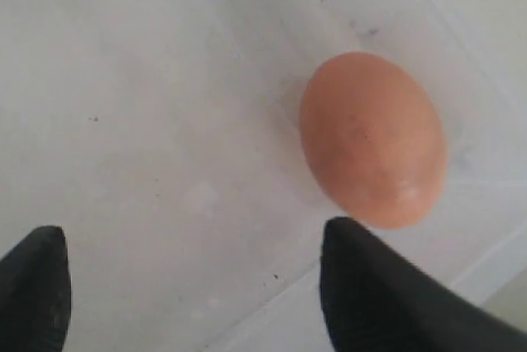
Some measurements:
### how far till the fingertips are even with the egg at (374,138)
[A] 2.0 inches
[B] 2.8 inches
A

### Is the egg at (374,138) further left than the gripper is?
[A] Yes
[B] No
B

